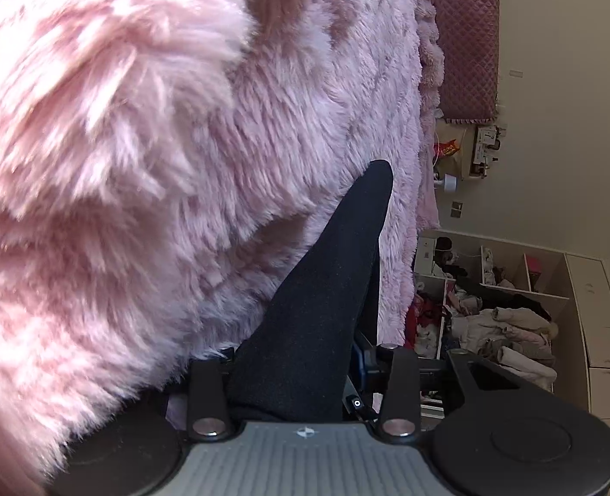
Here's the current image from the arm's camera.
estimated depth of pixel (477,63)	1.53 meters
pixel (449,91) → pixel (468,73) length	0.18 meters
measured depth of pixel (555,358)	1.79 meters
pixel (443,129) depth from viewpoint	1.85 meters
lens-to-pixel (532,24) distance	1.36 meters
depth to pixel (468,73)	1.59 meters
